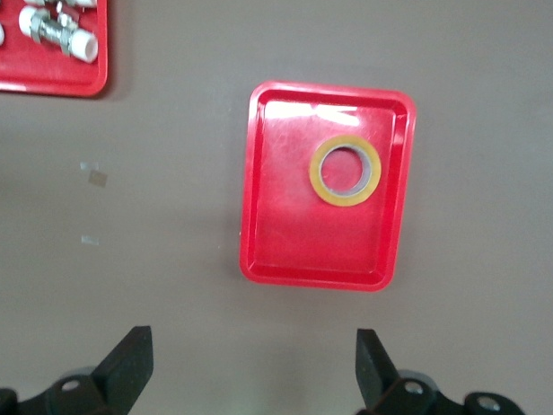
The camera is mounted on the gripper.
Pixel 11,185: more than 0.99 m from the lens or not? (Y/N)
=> N
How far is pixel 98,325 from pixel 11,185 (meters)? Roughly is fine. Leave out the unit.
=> 0.29
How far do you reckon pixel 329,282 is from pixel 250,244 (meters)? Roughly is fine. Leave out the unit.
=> 0.15
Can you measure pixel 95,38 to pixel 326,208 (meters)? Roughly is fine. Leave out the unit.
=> 0.46
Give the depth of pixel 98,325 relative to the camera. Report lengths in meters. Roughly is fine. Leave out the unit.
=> 0.65
